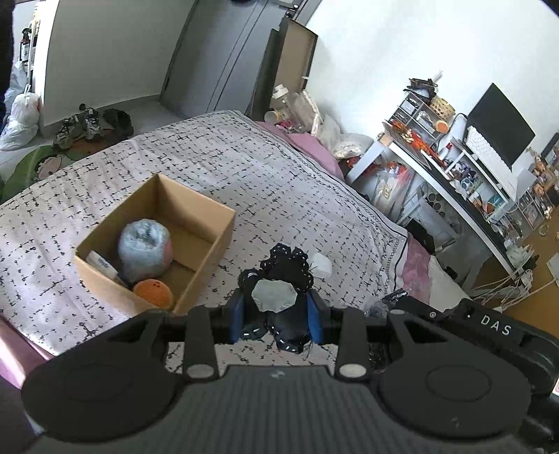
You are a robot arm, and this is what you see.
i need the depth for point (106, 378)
Roughly 1.9 inches from the viewpoint.
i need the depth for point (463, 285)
Roughly 45.8 inches from the viewpoint.
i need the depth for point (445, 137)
Roughly 37.9 inches from the viewpoint.
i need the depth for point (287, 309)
Roughly 5.5 inches from the viewpoint.
